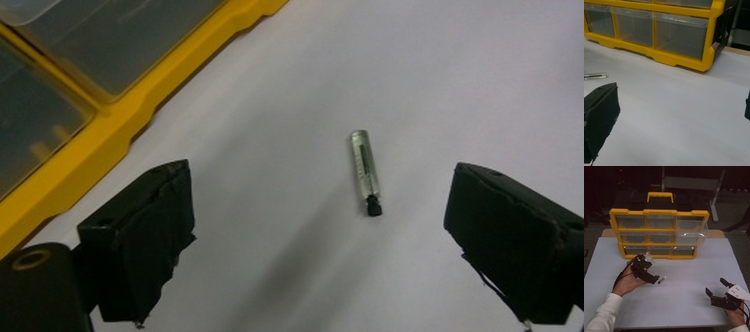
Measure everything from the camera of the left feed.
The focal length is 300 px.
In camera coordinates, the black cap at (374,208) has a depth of 168 millimeters.
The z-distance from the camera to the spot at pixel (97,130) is 171 millimeters.
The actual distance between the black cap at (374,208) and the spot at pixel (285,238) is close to 53 millimeters.
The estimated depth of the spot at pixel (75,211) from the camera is 182 millimeters.
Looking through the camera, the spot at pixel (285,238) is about 172 millimeters away.
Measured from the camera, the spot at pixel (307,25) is 221 millimeters away.
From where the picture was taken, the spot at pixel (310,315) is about 159 millimeters away.
